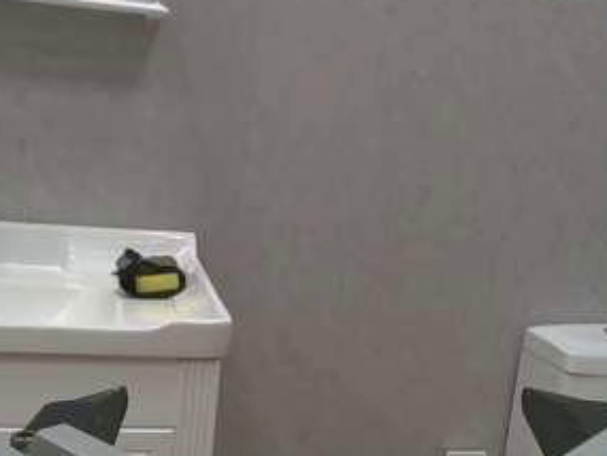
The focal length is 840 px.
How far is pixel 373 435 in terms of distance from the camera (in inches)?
64.92

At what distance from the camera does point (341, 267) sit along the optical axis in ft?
5.143

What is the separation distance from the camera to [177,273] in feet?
4.206

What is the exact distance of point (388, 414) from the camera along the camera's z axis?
1.648 m

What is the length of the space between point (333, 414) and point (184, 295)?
0.498 meters

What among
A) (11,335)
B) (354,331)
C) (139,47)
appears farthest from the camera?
(354,331)

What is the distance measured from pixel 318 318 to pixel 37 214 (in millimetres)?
545

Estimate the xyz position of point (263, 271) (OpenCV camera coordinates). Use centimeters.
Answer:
(-7.6, 8.0, 153.3)

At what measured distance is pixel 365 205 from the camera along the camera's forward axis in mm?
1556

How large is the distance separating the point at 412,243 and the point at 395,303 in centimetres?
12.0

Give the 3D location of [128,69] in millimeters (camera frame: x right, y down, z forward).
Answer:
(-298, -270, 1407)

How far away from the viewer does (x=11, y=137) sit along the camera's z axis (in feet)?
4.528

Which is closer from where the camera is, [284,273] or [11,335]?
[11,335]

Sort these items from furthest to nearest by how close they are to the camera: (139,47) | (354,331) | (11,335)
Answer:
(354,331)
(139,47)
(11,335)

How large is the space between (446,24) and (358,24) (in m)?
0.168

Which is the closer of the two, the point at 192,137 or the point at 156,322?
the point at 156,322

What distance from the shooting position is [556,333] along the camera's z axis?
1632mm

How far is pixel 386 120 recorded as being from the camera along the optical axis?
5.035ft

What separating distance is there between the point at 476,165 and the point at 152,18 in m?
0.660

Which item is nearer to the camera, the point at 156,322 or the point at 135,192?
the point at 156,322

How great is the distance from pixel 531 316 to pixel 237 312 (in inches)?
23.54

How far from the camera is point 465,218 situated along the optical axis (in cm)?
161.0

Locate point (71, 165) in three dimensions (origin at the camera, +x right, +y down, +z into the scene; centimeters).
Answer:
(-39.7, -10.7, 141.3)
